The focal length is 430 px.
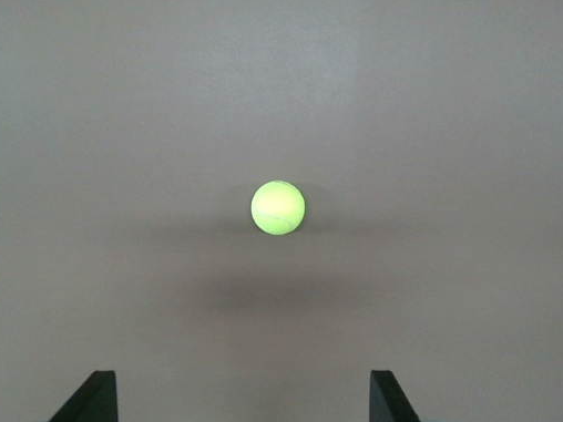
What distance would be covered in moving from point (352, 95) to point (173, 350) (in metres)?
0.421

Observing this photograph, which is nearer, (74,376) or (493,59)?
(493,59)

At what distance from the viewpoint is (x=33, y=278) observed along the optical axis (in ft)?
1.906

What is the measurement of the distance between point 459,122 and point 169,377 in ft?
1.713

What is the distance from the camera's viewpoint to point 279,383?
1.991 feet

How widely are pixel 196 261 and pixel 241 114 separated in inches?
8.00

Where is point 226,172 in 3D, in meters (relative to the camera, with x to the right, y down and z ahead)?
(-0.071, -0.050, 0.554)

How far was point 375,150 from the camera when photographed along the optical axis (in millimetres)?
548

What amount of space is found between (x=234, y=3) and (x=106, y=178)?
0.893 feet

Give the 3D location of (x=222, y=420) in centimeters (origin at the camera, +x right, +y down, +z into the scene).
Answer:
(-8.7, 30.6, 61.9)

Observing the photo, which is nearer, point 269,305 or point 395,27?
point 395,27

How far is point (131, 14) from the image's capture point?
519 millimetres

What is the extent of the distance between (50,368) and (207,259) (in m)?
0.286

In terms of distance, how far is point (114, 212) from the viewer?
564 millimetres

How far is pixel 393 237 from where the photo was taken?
22.36 inches

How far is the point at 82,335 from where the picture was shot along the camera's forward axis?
1.954 feet

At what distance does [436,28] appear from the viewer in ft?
1.708

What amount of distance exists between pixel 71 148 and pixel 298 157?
29.4 centimetres

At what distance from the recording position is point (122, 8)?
0.518 m

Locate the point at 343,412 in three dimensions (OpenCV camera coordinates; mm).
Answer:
(88, 290, 614)

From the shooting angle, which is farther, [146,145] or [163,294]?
[163,294]
